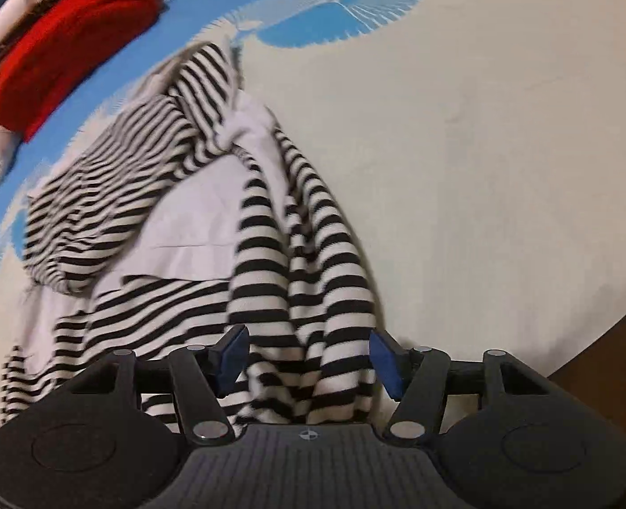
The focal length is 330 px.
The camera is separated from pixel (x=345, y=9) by 0.383 metres.
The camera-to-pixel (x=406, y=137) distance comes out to 0.259 metres.
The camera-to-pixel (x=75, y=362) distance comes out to 0.248 metres.
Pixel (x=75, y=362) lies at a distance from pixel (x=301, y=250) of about 0.245 metres.
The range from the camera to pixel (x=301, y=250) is 0.216 metres.
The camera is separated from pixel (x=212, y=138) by 0.316 metres.
